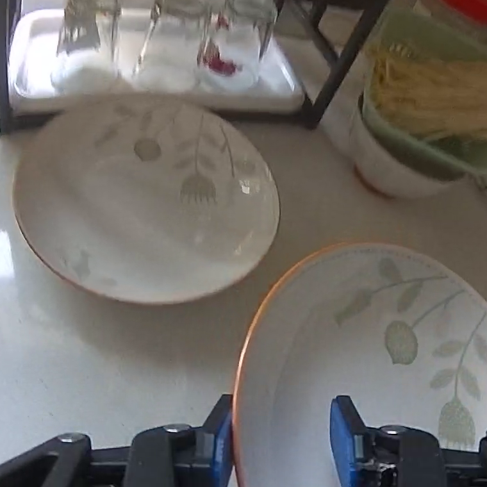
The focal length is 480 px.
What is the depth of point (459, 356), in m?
0.222
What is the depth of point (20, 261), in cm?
28.2
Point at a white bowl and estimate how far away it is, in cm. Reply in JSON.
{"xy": [379, 169], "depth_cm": 39.0}
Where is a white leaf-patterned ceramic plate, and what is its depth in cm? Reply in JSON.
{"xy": [145, 200], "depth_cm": 33.8}
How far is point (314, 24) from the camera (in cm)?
42.0
